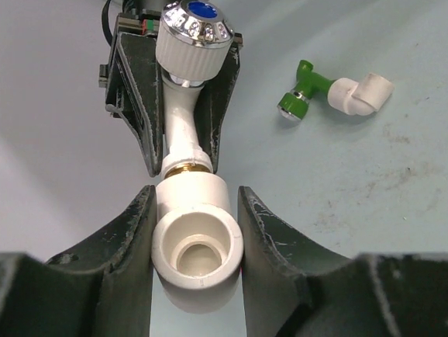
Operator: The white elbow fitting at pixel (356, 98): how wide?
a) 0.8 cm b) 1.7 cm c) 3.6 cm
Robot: c
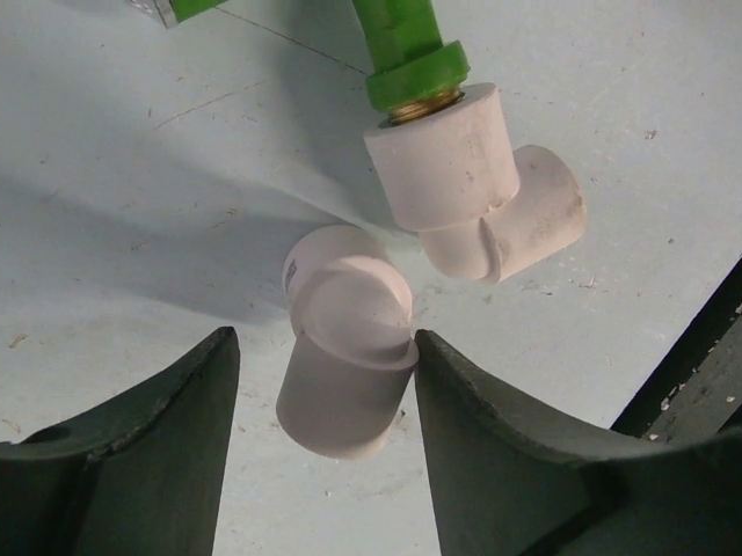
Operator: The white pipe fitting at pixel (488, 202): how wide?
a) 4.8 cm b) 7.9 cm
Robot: a
